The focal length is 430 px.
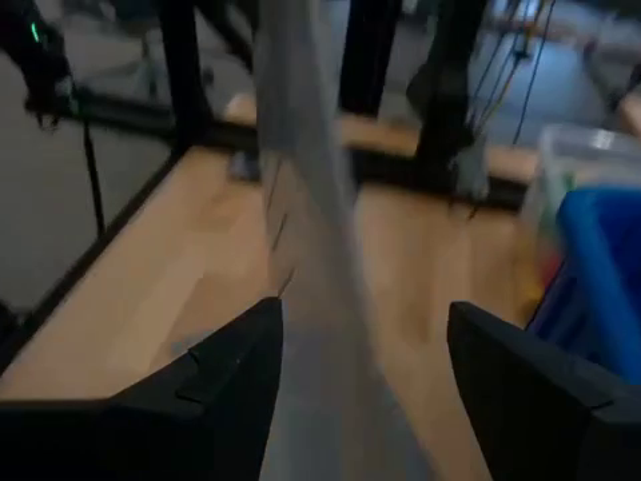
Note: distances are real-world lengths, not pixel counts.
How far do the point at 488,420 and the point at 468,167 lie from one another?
0.64 m

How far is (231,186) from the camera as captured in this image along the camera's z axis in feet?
2.10

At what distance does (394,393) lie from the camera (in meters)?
0.42

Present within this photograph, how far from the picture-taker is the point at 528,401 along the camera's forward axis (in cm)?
7.0

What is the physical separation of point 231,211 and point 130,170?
0.18 meters

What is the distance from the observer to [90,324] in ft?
1.46

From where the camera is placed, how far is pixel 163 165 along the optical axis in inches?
25.94

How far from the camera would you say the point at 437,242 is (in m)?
0.60

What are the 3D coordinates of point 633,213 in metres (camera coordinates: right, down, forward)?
(0.253, -0.022, 0.345)

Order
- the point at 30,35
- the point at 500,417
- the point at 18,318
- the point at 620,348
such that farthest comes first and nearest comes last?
the point at 30,35 → the point at 18,318 → the point at 620,348 → the point at 500,417

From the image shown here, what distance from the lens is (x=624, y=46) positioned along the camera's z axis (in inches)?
85.79

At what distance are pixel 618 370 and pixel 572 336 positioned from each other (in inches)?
3.30

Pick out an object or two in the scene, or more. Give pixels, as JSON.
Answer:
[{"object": "panel", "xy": [314, 267]}]

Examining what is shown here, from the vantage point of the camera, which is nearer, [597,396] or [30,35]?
[597,396]

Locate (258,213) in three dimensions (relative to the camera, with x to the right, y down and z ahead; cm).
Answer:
(-8.6, -3.8, 60.2)

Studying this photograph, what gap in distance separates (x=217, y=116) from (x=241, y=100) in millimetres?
93

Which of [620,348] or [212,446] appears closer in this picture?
[212,446]

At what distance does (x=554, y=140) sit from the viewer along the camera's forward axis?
0.53m
